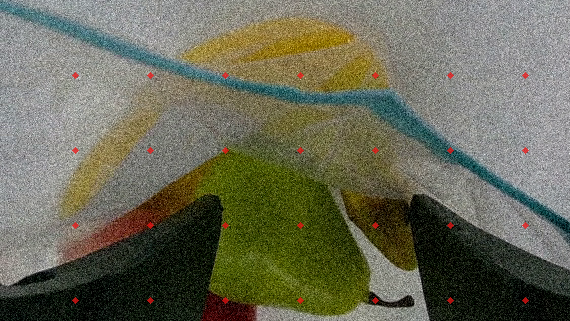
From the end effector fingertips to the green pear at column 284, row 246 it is 28 mm.
